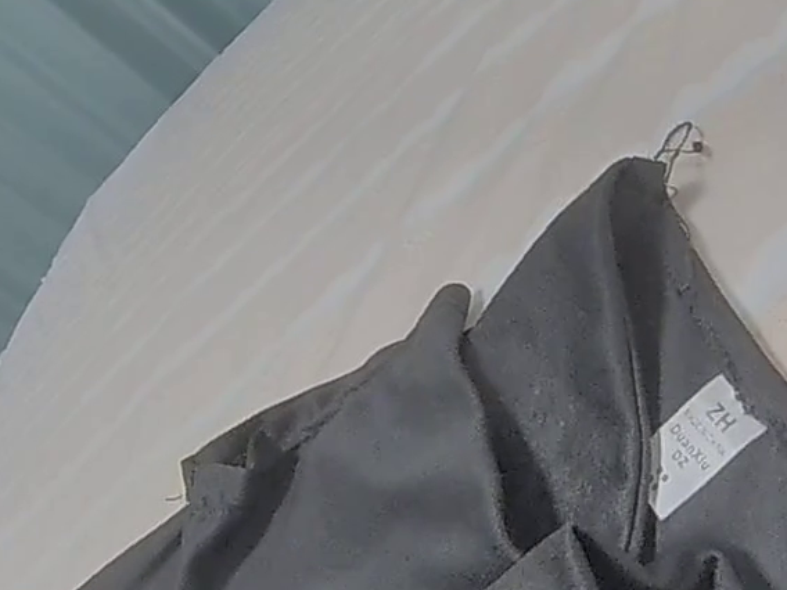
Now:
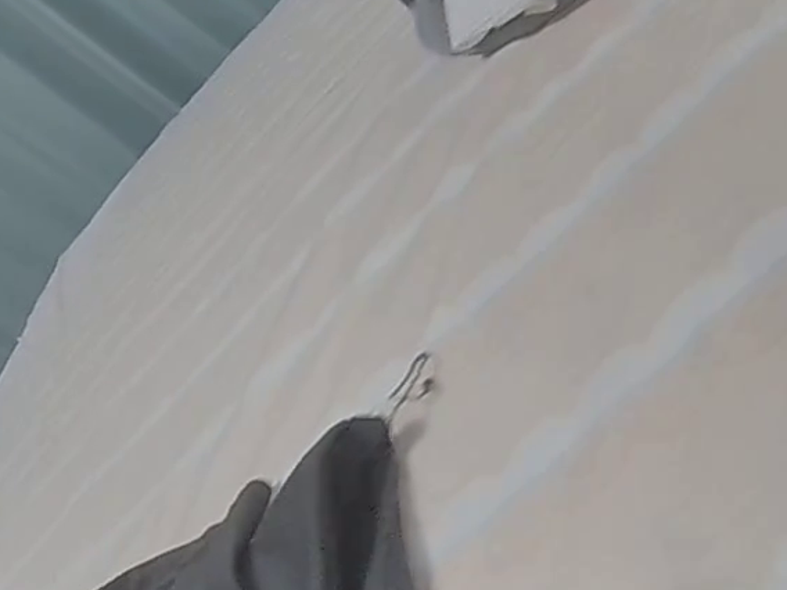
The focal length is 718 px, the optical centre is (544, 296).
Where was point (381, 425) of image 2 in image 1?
[658, 175]
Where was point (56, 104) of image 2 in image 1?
[89, 48]
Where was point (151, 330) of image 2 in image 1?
[236, 217]
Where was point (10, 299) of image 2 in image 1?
[29, 252]
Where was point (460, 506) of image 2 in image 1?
[779, 246]
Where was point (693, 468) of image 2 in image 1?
out of view
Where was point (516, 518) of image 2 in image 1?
out of view
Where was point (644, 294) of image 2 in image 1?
out of view
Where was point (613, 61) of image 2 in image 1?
out of view
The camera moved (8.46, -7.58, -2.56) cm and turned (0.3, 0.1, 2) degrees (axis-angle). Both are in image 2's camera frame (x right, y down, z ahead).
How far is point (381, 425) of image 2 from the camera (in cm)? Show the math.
Match in image 1: (658, 175)
Lens distortion: small
With the camera's turn undone = (658, 175) rotated by (-0.3, -0.1, -2) degrees = (652, 175)
Parallax in x = 652 - 381 = 271 px
Pixels from centre = 652 - 544 = 108 px
Depth = (focal length · move right - pixels from centre · move ahead) / parallax = (718 · 8.46 - 108 · (-2.56)) / 271 = (6074.28 - (-276.48)) / 271 = 6350.76 / 271 = 23.4 cm
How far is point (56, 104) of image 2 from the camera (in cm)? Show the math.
Match in image 1: (89, 48)
Lens distortion: too large to triangulate
Depth ≈ 151.8 cm
